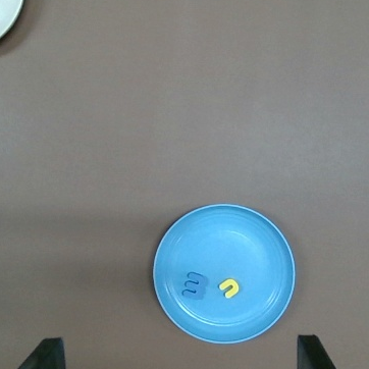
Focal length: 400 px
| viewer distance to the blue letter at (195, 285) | 0.560 meters |
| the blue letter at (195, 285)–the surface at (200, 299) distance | 0.021 meters |
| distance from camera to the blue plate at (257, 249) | 0.552 meters |
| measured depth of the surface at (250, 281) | 0.554 meters |
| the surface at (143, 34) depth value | 0.571 meters |
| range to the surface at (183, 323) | 0.554 meters |
